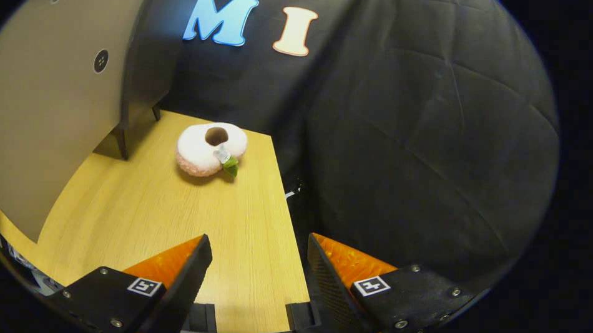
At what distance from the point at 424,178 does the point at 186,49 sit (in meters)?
1.048

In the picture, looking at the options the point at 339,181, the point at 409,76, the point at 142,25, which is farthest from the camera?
the point at 339,181

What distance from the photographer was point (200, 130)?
44.4cm

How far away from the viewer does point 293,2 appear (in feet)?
2.107

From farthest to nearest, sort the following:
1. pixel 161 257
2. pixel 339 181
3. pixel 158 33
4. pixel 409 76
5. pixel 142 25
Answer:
pixel 339 181 → pixel 409 76 → pixel 158 33 → pixel 142 25 → pixel 161 257

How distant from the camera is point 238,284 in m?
0.291

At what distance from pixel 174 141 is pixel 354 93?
708 millimetres

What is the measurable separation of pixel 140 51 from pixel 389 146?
76.1 centimetres

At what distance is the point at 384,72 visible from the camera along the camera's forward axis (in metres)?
0.650

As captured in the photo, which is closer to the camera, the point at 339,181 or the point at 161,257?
the point at 161,257

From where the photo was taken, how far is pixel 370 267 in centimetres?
9.9

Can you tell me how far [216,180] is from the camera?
480 millimetres

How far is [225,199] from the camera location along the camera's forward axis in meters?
0.444

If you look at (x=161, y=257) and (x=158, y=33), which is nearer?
(x=161, y=257)

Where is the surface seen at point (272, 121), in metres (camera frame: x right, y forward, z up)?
(-0.109, 0.906, 0.240)

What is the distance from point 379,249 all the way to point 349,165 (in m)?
0.380

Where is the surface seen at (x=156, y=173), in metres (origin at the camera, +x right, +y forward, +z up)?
(-0.334, 0.398, -0.028)

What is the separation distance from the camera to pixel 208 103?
76.7cm

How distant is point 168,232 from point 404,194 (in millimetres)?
653

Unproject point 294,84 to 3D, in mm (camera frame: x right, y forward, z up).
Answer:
(5, 841, 422)

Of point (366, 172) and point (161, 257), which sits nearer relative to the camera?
point (161, 257)

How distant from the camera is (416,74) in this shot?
0.546m

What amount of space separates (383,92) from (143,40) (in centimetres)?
76.0
